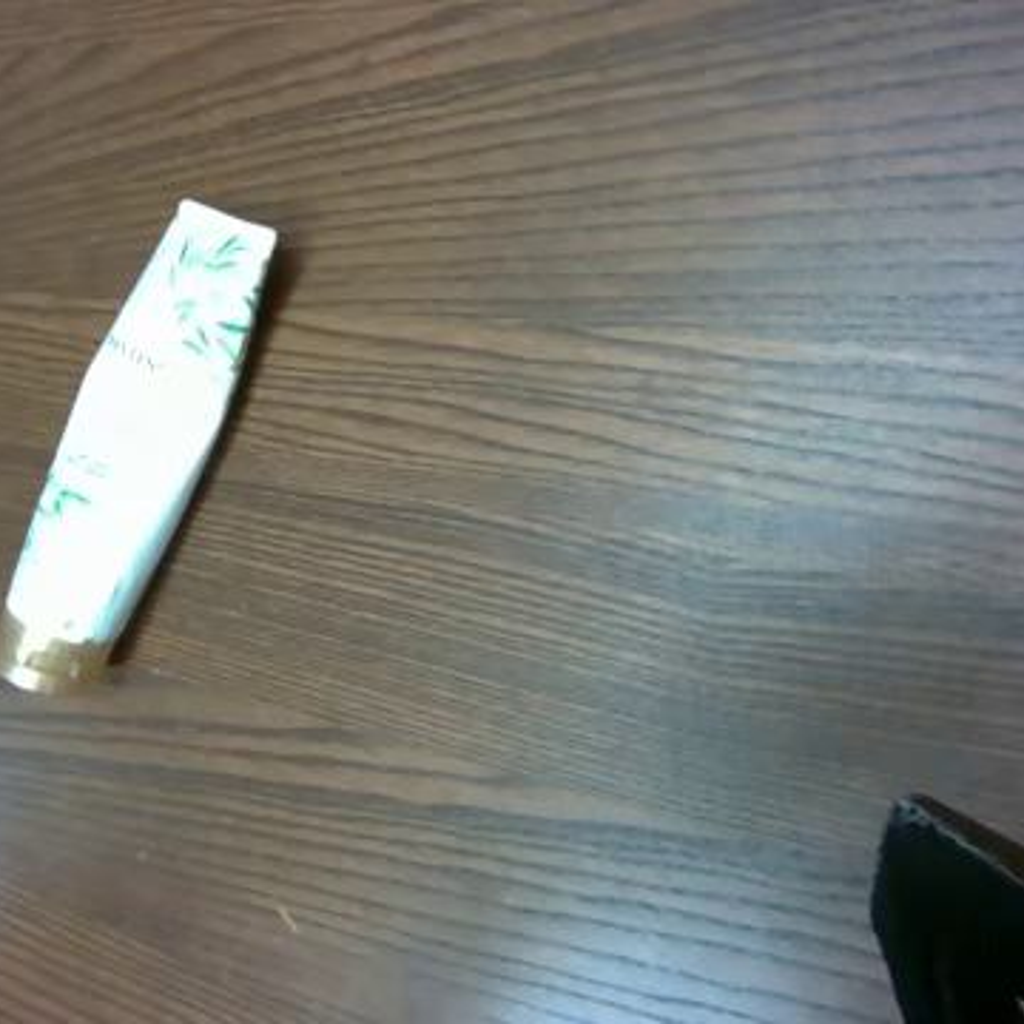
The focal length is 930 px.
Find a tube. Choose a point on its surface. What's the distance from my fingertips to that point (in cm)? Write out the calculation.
Where the fingertips would meet: at (421, 846), depth: about 9.5 cm
Tube: at (157, 388), depth: about 37.2 cm
Ahead = object depth - fingertip depth = 37.2 - 9.5 = 27.7 cm
Right of the fingertips: about -10.7 cm
Down from the fingertips: about -8.3 cm
Distance = sqrt(ahead^2 + right^2 + down^2) = sqrt(27.7^2 + (-10.7)^2 + (-8.3)^2) = 30.8 cm
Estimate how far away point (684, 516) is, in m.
0.314
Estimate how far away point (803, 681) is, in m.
0.297
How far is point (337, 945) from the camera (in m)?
0.370
